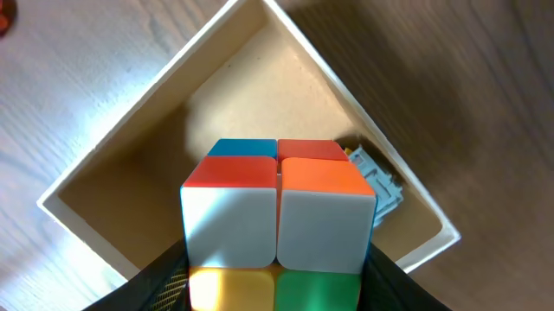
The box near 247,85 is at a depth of 10 in.
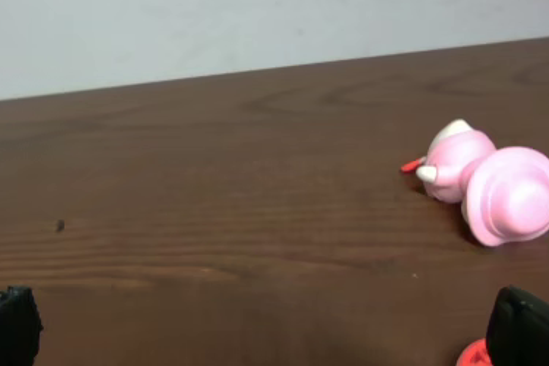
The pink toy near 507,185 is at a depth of 12 in.
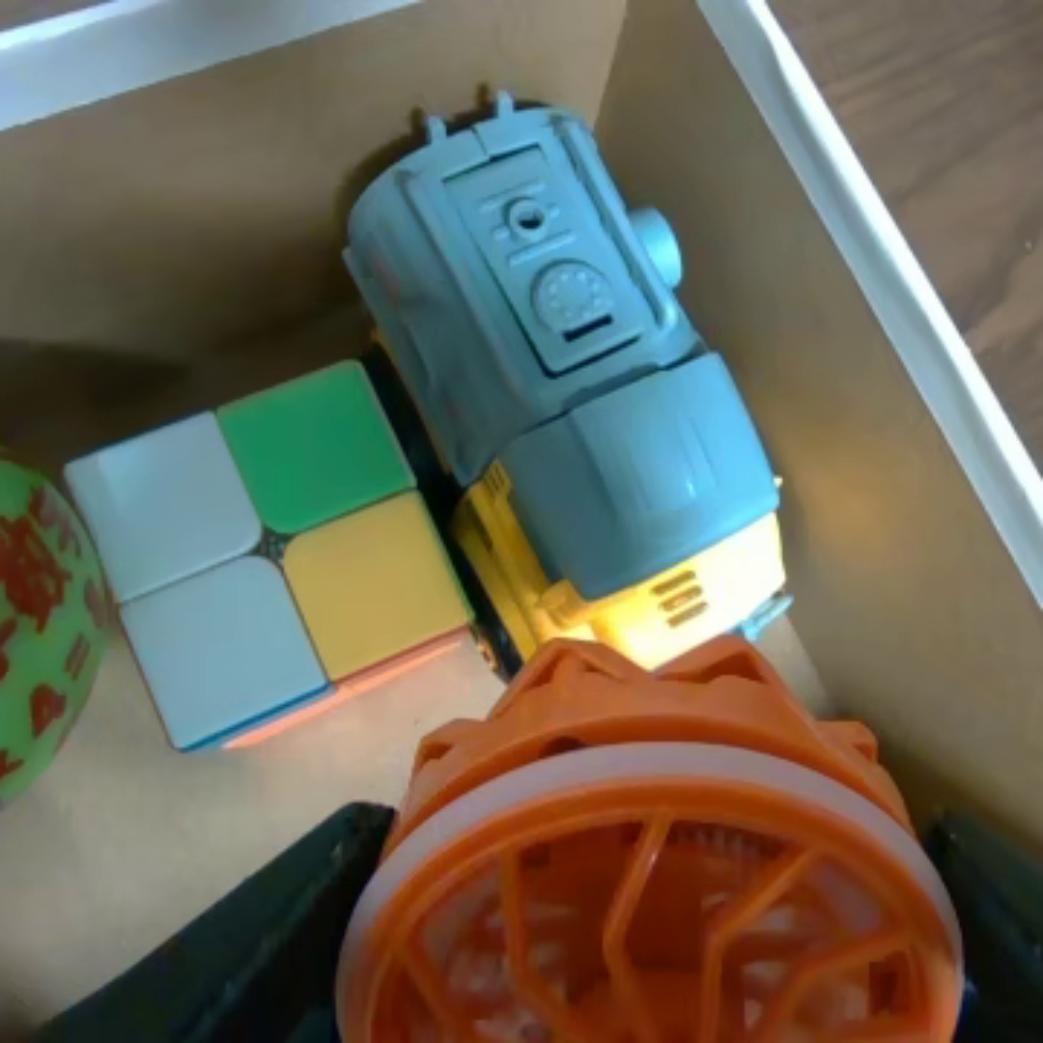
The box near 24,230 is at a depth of 6 in.
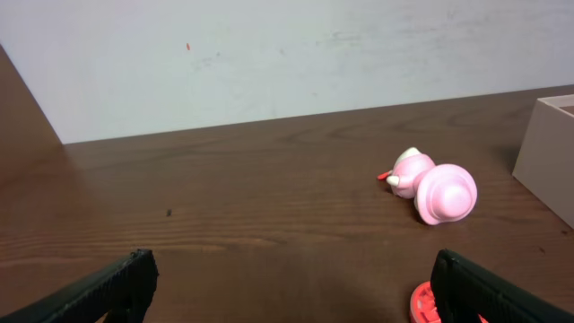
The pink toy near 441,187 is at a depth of 12 in.
